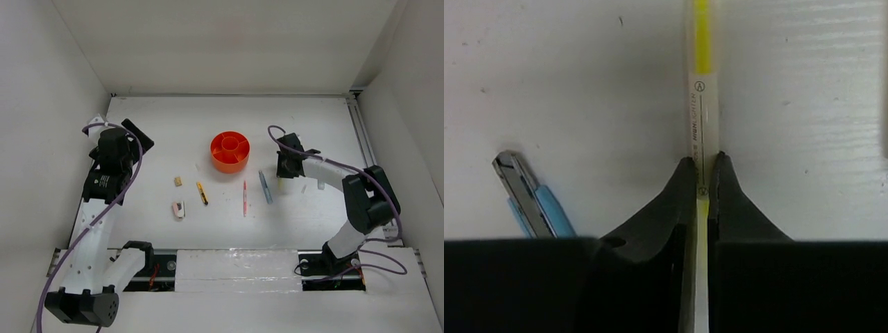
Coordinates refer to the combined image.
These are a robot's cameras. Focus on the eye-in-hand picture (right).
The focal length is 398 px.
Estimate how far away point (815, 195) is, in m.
0.154
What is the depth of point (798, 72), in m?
0.137
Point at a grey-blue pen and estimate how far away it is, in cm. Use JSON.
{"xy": [535, 200], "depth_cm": 15.6}
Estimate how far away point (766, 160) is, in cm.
14.9
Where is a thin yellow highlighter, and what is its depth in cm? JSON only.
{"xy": [702, 62], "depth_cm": 13.5}
